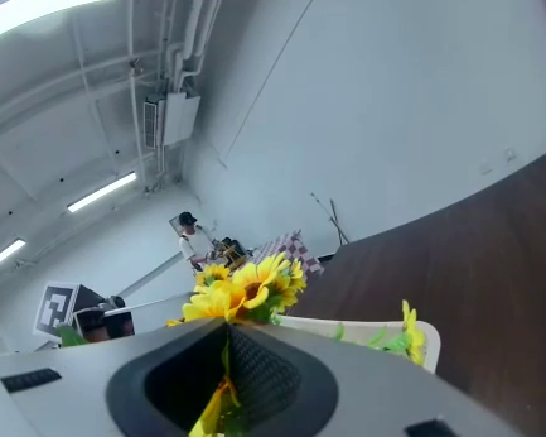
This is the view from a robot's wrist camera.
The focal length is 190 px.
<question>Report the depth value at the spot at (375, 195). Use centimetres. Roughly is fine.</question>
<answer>169 cm or so.</answer>
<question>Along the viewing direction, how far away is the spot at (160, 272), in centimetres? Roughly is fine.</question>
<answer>It's 332 cm away.</answer>
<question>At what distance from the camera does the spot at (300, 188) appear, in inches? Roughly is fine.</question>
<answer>Around 86 in.</answer>
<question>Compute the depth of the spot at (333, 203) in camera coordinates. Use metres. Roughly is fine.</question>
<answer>Maybe 2.03 m.</answer>
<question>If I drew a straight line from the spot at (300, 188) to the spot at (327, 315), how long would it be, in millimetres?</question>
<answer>My estimate is 1813 mm.</answer>
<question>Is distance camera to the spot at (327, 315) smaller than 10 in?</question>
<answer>No.</answer>
